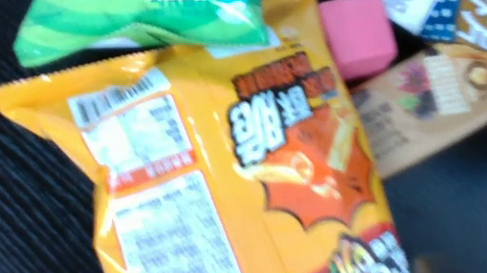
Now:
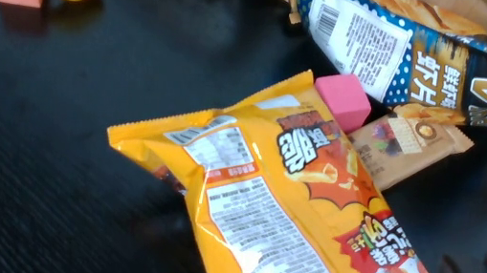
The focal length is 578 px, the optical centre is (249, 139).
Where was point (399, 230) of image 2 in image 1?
[396, 256]
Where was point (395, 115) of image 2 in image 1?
[436, 52]
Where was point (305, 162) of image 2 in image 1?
[267, 150]
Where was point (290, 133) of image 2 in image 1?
[248, 102]
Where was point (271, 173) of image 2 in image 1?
[214, 166]
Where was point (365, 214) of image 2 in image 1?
[341, 237]
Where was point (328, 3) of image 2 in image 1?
out of view
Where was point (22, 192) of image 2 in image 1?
out of view
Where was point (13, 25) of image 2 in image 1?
out of view
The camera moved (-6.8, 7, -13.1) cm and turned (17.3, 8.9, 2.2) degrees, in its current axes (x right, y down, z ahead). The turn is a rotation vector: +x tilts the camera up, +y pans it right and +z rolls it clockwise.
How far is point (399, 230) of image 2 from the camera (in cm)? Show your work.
Match in image 1: (396, 256)
Lens distortion: small
Corrected for the turn = (396, 256) rotated by (-17.3, -8.9, -2.2) degrees = (322, 445)
Shift in y = 445 − 230 = 215 px
Pixels from centre = 445 − 139 = 306 px
Depth = (focal length × move down − pixels from centre × move ahead) ÷ shift = (578 × 7 − 306 × (-13.1)) ÷ 215 = (4046 − (-4008.6)) ÷ 215 = 8054.6 ÷ 215 = 37.5 cm
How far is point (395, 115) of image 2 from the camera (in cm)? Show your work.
Match in image 1: (436, 52)
Lens distortion: small
Corrected for the turn = (436, 52) rotated by (-17.3, -8.9, -2.2) degrees = (340, 223)
Shift in y = 223 − 115 = 108 px
Pixels from centre = 223 − 139 = 84 px
Depth = (focal length × move down − pixels from centre × move ahead) ÷ shift = (578 × 7 − 84 × (-13.1)) ÷ 108 = (4046 − (-1100.4)) ÷ 108 = 5146.4 ÷ 108 = 47.7 cm
